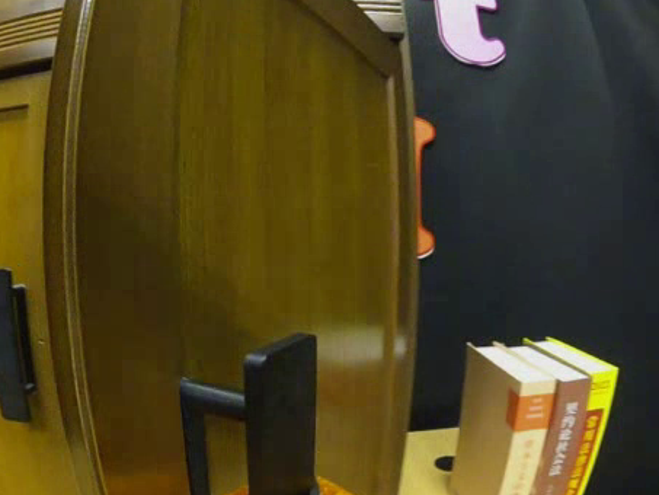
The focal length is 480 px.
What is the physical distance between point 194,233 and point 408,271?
23.0 cm

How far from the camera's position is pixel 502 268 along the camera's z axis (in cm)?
86.2

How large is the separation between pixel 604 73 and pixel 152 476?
1205mm

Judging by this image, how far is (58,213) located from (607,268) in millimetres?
1021

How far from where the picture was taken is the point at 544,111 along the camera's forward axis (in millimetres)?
881

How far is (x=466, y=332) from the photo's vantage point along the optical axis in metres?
0.856

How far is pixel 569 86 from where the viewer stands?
0.891 metres

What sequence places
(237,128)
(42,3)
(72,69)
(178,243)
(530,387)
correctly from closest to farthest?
(72,69), (178,243), (237,128), (42,3), (530,387)

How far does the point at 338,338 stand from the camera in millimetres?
271

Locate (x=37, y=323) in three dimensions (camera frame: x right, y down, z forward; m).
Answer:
(-0.246, 0.072, 0.330)

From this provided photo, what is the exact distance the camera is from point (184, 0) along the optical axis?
0.477 ft

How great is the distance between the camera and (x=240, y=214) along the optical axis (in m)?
0.186

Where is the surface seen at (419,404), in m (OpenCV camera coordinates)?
(0.183, 0.344, 0.848)

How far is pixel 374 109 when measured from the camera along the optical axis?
1.051 ft

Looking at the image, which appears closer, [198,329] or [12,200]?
[198,329]

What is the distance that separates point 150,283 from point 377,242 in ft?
0.684

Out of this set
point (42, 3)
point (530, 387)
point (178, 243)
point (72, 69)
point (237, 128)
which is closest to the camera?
point (72, 69)

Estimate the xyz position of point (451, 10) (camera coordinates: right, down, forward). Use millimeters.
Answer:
(279, -579, 861)

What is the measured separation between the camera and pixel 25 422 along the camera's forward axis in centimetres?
33.2

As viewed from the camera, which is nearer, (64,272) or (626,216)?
(64,272)

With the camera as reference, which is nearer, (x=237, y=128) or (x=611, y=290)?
(x=237, y=128)

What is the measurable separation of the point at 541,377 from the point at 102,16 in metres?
0.476

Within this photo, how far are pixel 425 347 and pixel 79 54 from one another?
0.828 m
